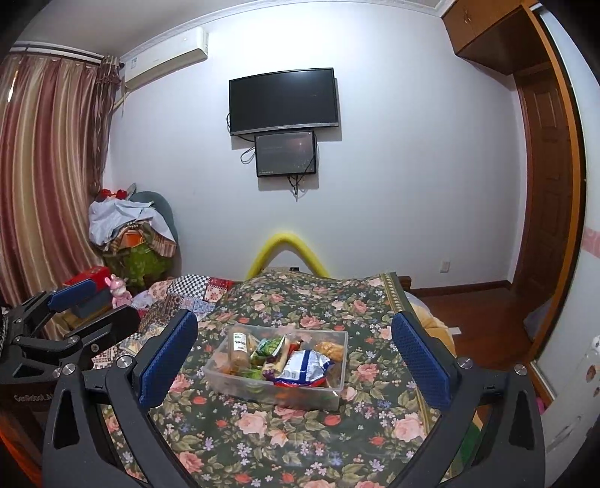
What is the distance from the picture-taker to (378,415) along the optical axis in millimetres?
299

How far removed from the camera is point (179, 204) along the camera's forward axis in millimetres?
1663

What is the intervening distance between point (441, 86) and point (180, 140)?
6.717ft

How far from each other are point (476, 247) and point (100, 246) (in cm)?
296.0

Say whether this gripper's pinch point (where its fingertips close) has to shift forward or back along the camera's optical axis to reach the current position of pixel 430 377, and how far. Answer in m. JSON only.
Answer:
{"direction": "back", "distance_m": 0.058}

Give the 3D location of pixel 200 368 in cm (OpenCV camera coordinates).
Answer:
(-21.4, 27.4, 45.2)

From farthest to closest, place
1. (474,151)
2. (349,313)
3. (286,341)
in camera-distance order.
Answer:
(474,151)
(349,313)
(286,341)

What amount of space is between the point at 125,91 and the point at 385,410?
8.795 ft

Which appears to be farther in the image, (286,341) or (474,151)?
(474,151)

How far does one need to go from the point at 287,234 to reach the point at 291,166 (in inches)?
18.82

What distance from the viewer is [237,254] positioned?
1734mm

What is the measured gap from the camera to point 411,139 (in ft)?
4.337

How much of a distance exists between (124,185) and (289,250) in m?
1.659

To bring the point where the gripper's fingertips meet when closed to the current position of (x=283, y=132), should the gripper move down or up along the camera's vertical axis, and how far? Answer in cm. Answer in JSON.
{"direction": "up", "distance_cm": 78.8}

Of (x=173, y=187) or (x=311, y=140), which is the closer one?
(x=311, y=140)

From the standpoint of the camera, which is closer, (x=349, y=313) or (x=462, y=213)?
(x=349, y=313)

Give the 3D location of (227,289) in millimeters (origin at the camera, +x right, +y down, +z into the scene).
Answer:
(-324, 197, 1090)

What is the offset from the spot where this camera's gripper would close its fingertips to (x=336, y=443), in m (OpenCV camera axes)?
(0.066, 0.265, 0.132)

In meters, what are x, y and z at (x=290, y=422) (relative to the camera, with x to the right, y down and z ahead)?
(-0.004, 0.292, 0.310)

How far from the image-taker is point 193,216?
5.518ft

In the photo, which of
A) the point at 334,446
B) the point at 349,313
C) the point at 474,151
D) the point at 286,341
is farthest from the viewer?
the point at 474,151

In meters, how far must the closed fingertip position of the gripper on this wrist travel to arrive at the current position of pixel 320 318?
0.523

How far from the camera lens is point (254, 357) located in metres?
0.407

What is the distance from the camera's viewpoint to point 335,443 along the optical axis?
262 mm

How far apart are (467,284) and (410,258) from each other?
689mm

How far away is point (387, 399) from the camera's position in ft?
1.079

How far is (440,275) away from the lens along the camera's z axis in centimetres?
160.6
